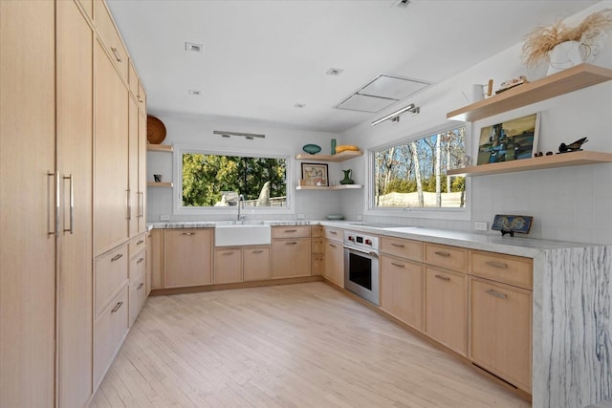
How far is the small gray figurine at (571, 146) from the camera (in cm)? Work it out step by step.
Endpoints: (558, 148), (587, 141)
True size: about 19.0 cm
Size in pixels = sqrt((587 - 558)^2 + (148 - 141)^2) = 30 px
Focal length: about 320 px
Depth = focal length * true size / size in pixels = 320 * 19.0 / 30 = 202.7 cm
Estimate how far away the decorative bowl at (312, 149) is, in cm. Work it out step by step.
Endpoints: (302, 149), (321, 149)
True size: about 32.2 cm
Size in pixels = 321 - 302 = 19 px
Depth = focal length * true size / size in pixels = 320 * 32.2 / 19 = 542.3 cm
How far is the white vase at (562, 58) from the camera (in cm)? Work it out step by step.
Endpoints: (546, 75), (579, 42)
True size: about 29.0 cm
Size in pixels = sqrt((579 - 546)^2 + (75 - 42)^2) = 47 px
Depth = focal length * true size / size in pixels = 320 * 29.0 / 47 = 197.4 cm
